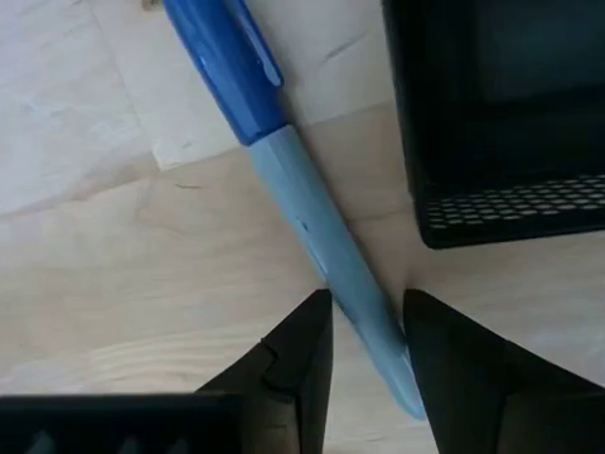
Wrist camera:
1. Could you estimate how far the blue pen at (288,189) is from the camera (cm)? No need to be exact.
10 centimetres
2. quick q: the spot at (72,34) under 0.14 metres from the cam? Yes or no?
yes
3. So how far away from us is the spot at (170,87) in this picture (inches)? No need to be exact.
4 inches
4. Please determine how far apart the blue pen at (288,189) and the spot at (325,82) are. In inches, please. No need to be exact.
1 inch
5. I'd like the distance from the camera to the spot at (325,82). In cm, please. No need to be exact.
9 centimetres
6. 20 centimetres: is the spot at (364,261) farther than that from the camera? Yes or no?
no
